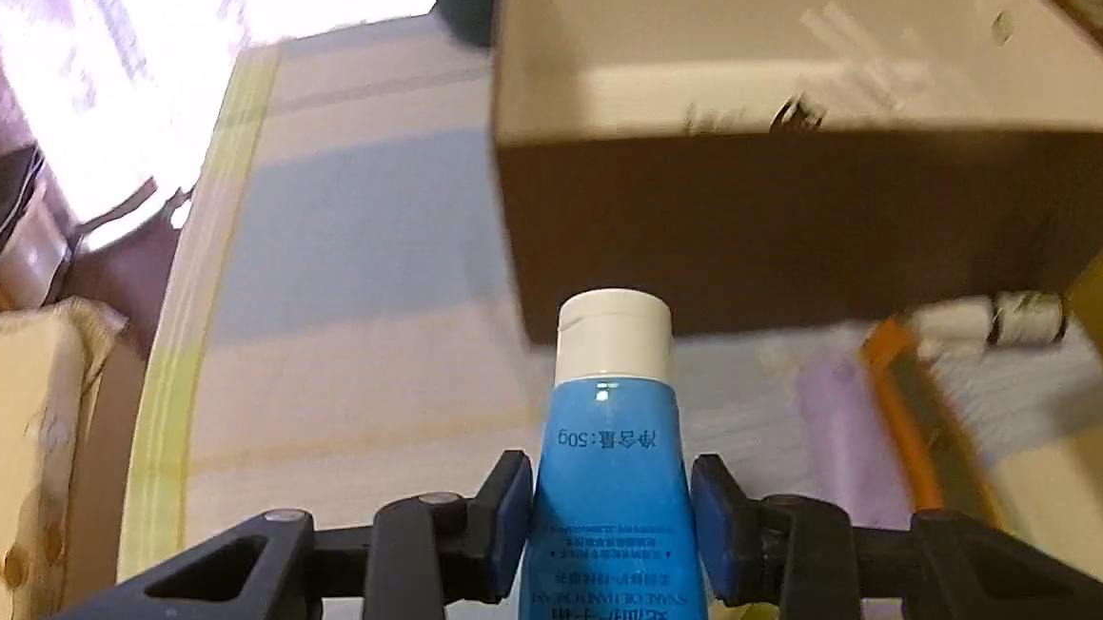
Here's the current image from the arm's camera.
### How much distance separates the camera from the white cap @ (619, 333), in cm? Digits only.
15.8

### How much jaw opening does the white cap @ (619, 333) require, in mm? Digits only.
26

